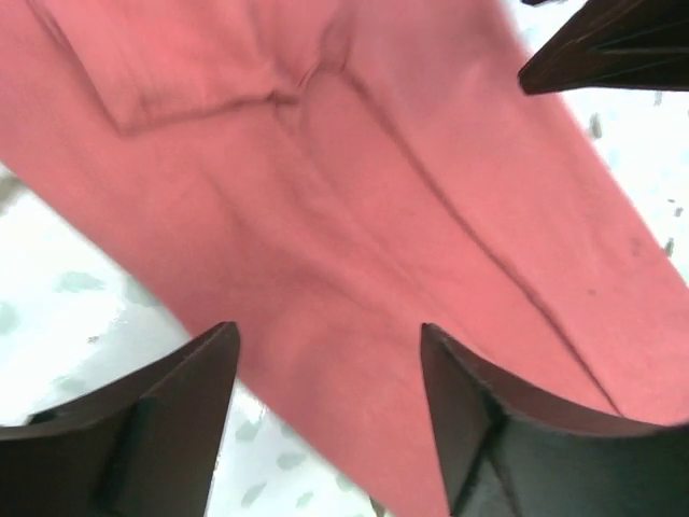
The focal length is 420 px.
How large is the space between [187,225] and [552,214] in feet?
0.748

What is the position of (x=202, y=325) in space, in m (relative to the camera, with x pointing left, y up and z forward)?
(0.071, -0.031, 0.201)

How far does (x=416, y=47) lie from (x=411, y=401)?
20.3cm

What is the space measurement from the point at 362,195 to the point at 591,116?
185 millimetres

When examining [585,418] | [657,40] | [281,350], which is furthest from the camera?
[281,350]

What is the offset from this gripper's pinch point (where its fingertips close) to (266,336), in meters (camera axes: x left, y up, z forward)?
(0.035, -0.013, 0.064)

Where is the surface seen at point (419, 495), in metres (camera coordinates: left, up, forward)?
(-0.040, -0.140, 0.249)

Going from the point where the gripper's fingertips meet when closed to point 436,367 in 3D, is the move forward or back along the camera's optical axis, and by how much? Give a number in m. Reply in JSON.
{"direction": "back", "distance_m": 0.028}

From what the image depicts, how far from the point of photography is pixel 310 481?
224mm

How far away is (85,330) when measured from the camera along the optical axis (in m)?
0.183

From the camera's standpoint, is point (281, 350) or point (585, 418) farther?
point (281, 350)

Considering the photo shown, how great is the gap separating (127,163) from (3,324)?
8.4cm

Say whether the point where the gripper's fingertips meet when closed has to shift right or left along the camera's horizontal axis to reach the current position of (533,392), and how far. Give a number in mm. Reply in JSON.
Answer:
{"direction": "right", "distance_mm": 46}

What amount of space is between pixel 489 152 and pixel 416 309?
0.354ft

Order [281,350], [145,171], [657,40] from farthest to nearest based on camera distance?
[281,350] > [145,171] > [657,40]

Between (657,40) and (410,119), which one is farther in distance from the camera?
(410,119)

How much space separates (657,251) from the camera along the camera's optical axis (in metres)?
0.320

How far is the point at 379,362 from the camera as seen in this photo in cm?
23.6

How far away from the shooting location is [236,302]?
0.206m

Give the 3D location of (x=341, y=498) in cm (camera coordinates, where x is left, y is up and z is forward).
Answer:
(0.5, -13.1, 23.1)

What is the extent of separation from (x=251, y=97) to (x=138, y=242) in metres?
0.088

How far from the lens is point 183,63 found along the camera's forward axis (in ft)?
0.635

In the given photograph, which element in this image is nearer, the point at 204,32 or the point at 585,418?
the point at 585,418

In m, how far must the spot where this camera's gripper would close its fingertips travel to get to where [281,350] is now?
0.075

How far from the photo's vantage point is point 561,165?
0.923ft

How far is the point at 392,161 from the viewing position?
235 millimetres

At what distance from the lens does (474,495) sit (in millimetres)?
87
